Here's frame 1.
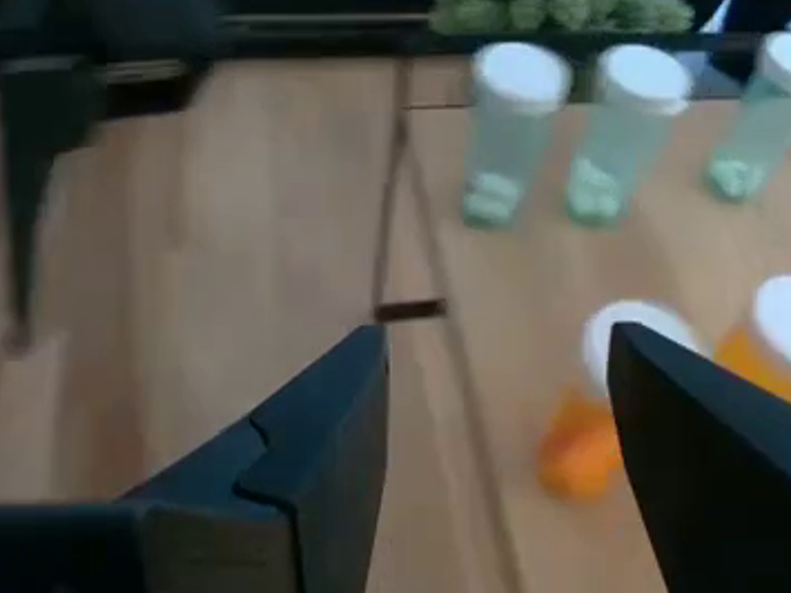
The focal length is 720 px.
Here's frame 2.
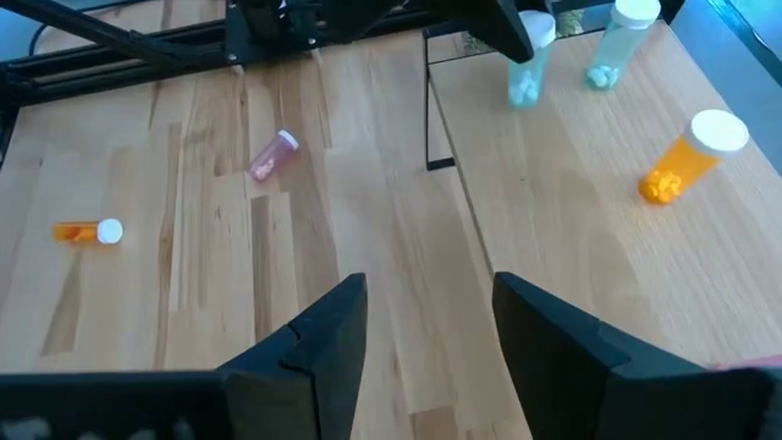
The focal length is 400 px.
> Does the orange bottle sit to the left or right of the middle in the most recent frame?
Right.
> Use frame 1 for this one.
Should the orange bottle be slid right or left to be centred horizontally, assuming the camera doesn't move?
Left.
